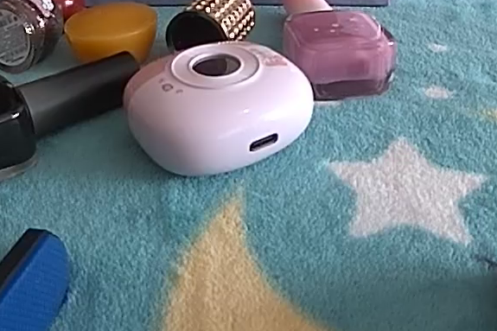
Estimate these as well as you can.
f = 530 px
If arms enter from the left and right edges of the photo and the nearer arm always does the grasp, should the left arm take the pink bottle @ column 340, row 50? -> no
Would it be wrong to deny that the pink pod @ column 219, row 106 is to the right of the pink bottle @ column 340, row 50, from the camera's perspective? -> no
